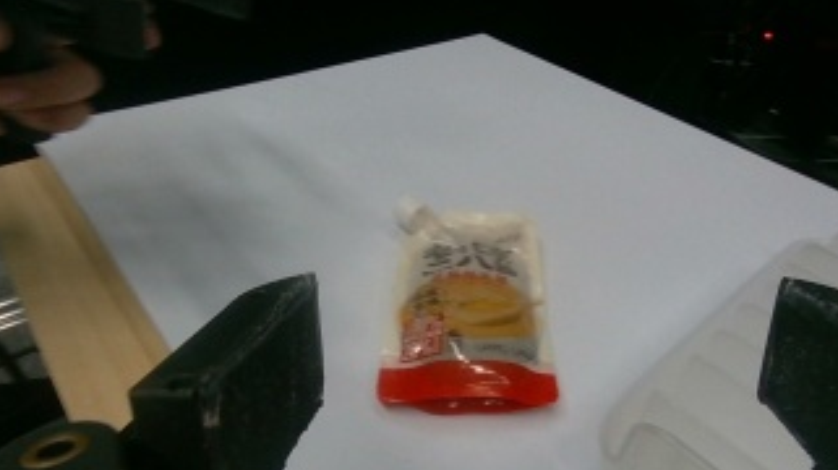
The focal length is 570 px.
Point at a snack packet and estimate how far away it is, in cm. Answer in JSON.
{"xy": [468, 364], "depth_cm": 28.3}
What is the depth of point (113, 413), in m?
0.292
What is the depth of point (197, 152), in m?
0.460
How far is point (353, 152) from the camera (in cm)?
47.6
